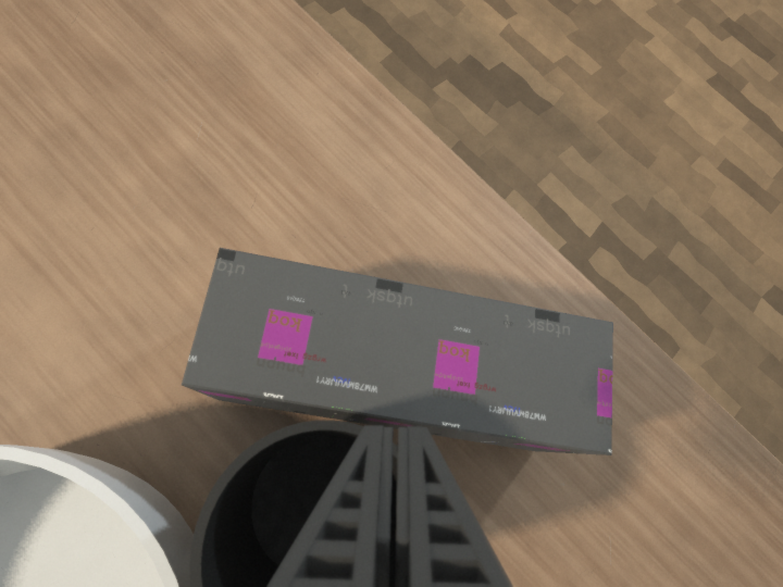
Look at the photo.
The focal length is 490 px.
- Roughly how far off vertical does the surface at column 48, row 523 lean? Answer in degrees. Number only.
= 90
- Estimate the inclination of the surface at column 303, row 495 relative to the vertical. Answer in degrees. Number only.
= 90
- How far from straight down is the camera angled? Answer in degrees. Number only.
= 18
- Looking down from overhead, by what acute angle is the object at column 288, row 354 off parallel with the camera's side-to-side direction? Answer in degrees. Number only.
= 9
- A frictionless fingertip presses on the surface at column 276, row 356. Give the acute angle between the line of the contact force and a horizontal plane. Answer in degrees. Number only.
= 90
